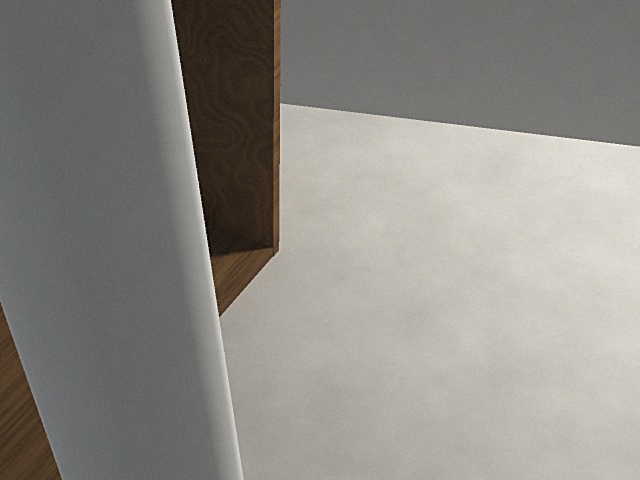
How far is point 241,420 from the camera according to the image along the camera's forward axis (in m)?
0.91

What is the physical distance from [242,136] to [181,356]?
26.44 inches

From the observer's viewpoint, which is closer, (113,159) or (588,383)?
(113,159)

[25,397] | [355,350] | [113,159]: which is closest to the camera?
[113,159]

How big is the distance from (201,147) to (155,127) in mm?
746

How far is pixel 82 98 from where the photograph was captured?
0.26 metres

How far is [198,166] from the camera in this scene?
1.03 meters

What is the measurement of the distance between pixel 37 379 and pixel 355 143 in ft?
2.80

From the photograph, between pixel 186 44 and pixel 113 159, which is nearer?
pixel 113 159

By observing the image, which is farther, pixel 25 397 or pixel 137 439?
pixel 25 397

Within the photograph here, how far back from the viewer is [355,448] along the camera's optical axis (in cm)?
89.0

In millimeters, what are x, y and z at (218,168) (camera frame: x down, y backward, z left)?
(-54, -1021, 77)

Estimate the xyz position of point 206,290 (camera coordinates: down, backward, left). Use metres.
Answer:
(0.012, -0.327, 0.028)

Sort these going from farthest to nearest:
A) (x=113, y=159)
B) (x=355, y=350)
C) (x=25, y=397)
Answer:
(x=355, y=350) > (x=25, y=397) > (x=113, y=159)

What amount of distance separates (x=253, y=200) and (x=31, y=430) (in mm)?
251

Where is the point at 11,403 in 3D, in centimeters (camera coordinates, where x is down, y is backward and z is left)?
(11.0, -90.2, 20.7)

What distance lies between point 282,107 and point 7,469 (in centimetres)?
47.6

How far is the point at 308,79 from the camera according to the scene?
2576mm

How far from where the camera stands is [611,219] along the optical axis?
1.09m

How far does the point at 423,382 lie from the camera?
941 mm

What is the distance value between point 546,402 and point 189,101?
0.34 m

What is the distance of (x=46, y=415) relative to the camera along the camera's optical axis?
347 mm

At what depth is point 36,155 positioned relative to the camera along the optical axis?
0.862 ft
